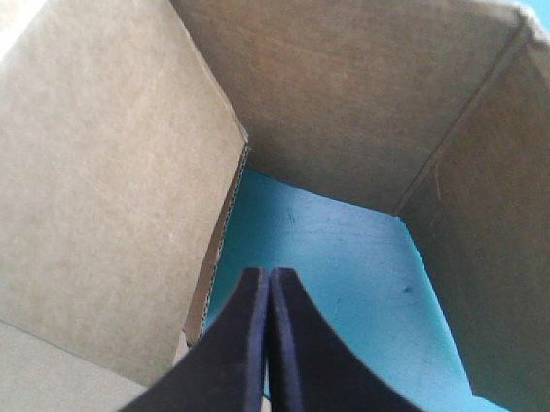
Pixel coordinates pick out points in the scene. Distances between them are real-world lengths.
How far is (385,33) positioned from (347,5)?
13 mm

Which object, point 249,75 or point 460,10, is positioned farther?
point 249,75

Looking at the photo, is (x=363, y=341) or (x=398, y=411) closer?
(x=398, y=411)

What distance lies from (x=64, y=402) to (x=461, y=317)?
0.213 m

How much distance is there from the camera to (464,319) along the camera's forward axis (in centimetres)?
22.9

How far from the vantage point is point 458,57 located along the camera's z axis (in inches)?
4.80

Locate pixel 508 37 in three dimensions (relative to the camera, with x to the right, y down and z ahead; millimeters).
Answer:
(53, -39, 110)

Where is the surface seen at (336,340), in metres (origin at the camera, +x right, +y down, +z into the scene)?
(0.011, 0.024, 0.088)

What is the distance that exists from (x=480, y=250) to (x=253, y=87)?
0.330 ft

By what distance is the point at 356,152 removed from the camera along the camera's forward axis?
0.650 ft

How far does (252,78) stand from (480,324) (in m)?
0.140

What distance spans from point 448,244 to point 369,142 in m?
0.061

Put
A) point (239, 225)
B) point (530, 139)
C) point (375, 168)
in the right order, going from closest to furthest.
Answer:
point (530, 139) → point (375, 168) → point (239, 225)

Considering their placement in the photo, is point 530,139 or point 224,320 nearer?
point 224,320

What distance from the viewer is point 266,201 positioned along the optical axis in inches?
11.21

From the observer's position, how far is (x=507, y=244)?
0.507ft

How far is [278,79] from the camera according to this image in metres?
0.159

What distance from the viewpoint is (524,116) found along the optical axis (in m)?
0.119

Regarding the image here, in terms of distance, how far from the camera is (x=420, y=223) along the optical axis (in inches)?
9.53

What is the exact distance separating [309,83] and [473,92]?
0.162 ft

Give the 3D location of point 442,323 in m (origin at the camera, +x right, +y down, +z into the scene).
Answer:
(0.089, 0.062, 0.265)

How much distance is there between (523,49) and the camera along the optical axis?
110 millimetres

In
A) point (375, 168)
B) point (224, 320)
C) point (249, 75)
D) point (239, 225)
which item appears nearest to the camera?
point (224, 320)
